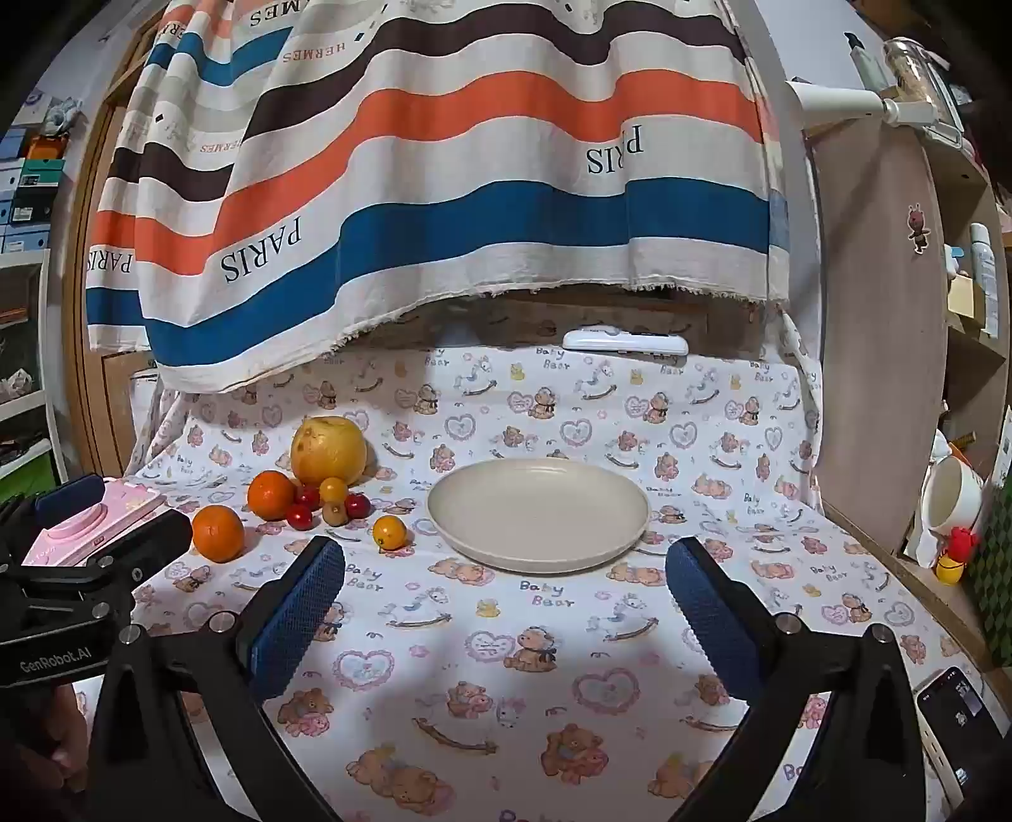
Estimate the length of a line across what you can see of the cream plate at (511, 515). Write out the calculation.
Physical size ≈ 18.4 cm
Edge pixels: (430, 515), (649, 515)
Apparent size = 649 − 430 = 219 px
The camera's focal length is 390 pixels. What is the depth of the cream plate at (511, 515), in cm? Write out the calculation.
Depth = focal length × physical size ÷ apparent size = 390 × 18.4 ÷ 219 = 32.8 cm
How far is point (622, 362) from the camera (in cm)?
40.9
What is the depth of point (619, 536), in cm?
30.0
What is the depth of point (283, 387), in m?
0.450
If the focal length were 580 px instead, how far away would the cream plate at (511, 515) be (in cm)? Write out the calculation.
Depth = focal length × physical size ÷ apparent size = 580 × 18.4 ÷ 219 = 48.7 cm
